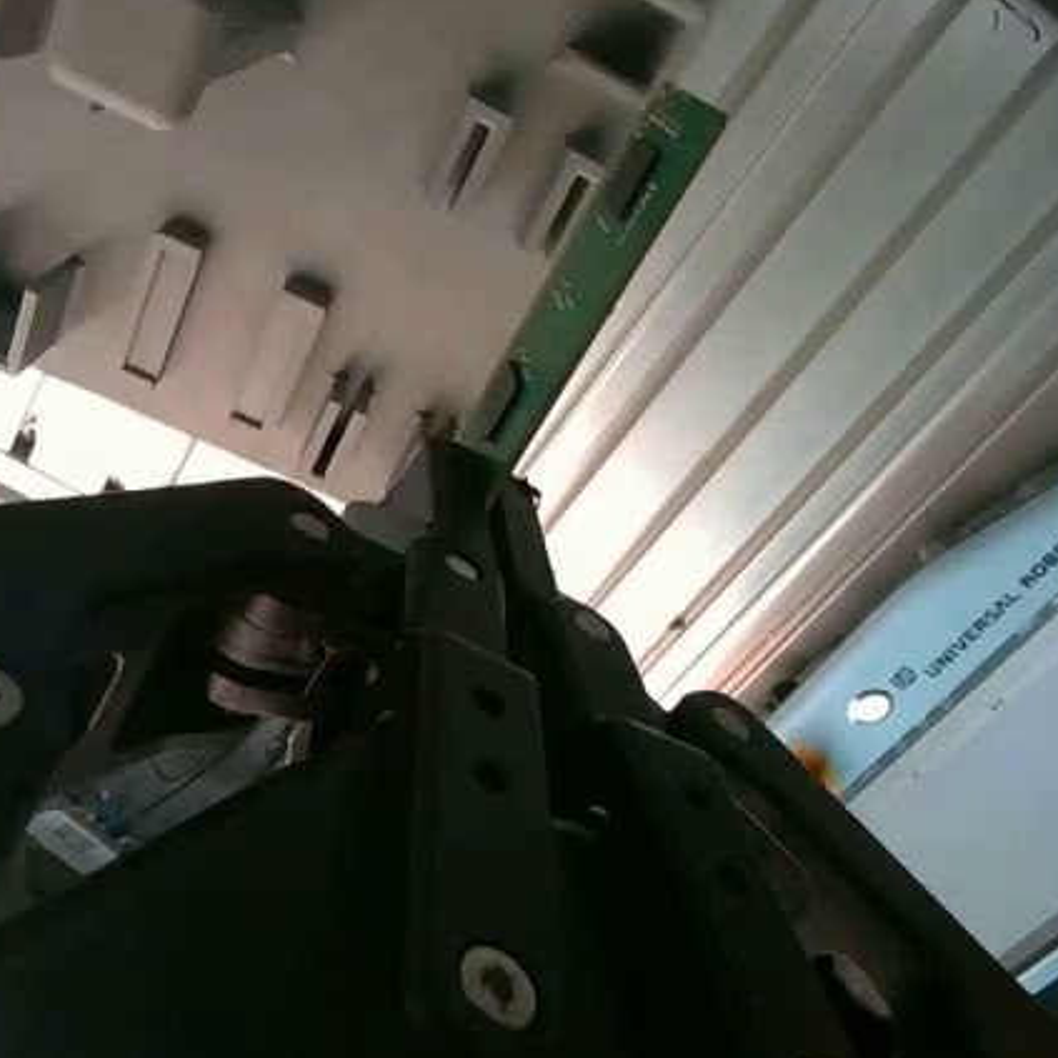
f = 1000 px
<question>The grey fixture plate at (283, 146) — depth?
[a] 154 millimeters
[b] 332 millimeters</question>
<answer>b</answer>
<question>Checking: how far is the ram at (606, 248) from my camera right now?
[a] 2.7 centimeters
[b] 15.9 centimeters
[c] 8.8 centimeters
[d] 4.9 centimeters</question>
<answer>b</answer>
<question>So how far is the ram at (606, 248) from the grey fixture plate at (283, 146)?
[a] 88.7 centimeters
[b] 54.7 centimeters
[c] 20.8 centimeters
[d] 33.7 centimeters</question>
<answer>c</answer>
